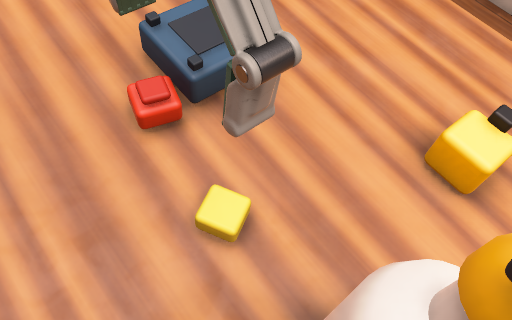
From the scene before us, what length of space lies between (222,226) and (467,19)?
439 mm

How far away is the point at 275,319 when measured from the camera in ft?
1.077

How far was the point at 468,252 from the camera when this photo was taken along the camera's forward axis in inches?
14.75

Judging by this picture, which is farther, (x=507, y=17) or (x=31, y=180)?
(x=507, y=17)

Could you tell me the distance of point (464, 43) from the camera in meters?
0.529

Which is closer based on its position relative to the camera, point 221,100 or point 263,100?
point 263,100

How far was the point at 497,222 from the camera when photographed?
0.394m

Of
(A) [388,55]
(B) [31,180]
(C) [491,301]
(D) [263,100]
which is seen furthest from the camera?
(A) [388,55]

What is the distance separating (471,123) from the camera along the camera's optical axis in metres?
0.390

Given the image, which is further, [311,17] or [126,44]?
[311,17]

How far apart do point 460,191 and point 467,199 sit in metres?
0.012

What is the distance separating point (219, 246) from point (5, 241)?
171 millimetres

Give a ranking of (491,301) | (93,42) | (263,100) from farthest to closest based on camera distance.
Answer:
(93,42) > (263,100) > (491,301)

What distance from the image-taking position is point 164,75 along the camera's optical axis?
1.486 feet

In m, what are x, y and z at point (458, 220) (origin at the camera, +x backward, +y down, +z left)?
(-0.391, 0.056, -0.186)

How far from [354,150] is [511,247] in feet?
0.958

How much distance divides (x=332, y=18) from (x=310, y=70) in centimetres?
9.9

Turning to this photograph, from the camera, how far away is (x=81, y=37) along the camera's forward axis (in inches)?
18.56

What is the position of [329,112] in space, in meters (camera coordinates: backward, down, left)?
(-0.447, -0.050, -0.077)

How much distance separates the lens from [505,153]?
37.6 centimetres

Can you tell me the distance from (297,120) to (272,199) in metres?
0.096

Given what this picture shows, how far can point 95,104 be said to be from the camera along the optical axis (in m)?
0.423

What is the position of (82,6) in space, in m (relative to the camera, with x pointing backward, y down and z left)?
(-0.499, -0.180, 0.203)
